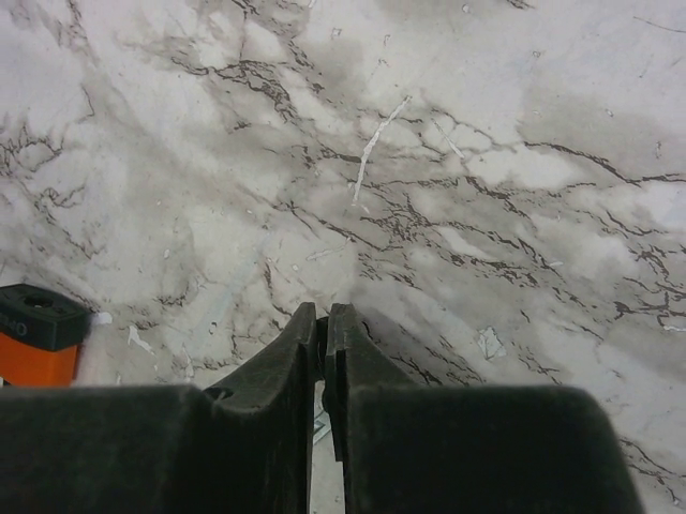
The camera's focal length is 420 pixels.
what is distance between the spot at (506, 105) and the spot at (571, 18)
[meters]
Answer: Looks like 0.033 metres.
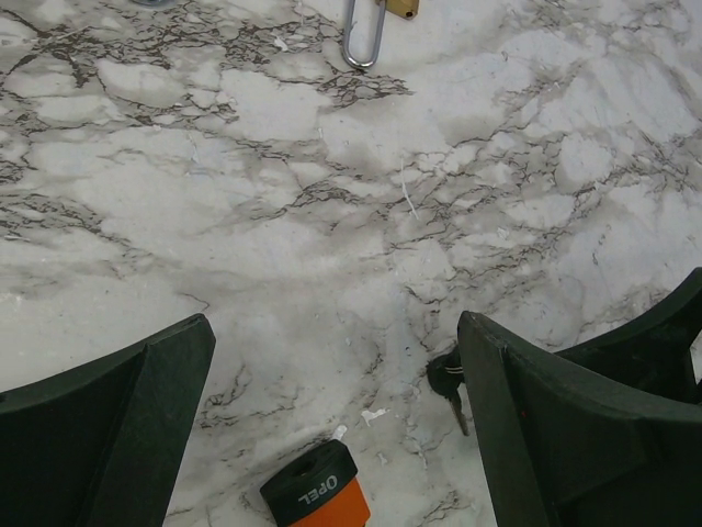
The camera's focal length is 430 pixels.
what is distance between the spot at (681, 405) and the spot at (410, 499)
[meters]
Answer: Looks like 0.211 metres.
